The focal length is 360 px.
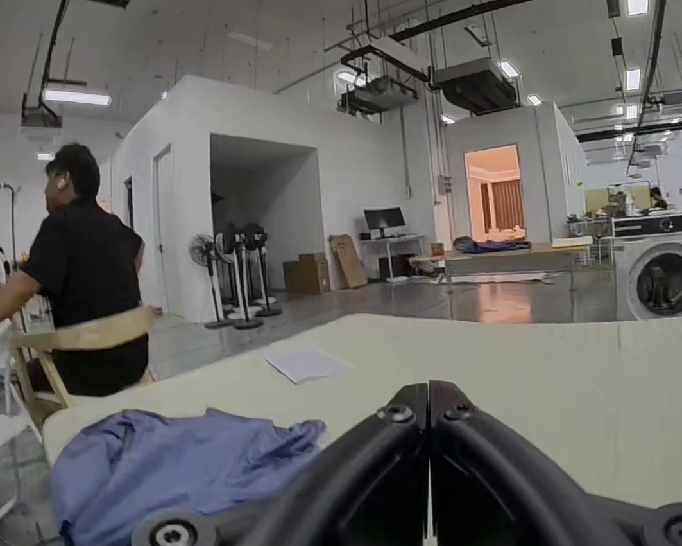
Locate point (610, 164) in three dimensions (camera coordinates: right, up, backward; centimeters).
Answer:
(580.4, 229.9, -617.1)

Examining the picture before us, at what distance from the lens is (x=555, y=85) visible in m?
7.241

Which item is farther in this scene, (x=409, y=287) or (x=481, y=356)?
(x=409, y=287)

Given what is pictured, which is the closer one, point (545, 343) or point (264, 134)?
point (545, 343)

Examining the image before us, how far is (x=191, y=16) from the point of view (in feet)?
18.691

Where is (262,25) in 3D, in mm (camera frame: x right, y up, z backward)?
(-1901, 4912, -6336)

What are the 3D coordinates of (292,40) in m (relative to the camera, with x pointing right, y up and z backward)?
(-1.329, 5.013, -7.014)

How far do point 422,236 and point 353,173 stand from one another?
1768 mm

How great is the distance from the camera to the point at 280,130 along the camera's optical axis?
5244 mm

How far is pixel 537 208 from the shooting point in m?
5.980

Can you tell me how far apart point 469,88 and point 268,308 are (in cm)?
473.9

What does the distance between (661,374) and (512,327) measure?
52.9 centimetres

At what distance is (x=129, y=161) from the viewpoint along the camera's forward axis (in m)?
5.874

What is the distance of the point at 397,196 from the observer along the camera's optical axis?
710.0 cm

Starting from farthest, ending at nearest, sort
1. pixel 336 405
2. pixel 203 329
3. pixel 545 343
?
pixel 203 329 → pixel 545 343 → pixel 336 405

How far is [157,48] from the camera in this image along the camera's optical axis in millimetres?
6656

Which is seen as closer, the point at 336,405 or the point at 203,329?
the point at 336,405

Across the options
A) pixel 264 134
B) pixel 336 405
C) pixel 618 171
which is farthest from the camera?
pixel 618 171

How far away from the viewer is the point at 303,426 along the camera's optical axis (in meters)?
0.579

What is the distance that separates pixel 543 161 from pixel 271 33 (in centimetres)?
625.7

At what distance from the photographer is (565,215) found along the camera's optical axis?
563.6 cm

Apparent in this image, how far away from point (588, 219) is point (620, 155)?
248.4 cm

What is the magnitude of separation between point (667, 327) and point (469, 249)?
1314 millimetres
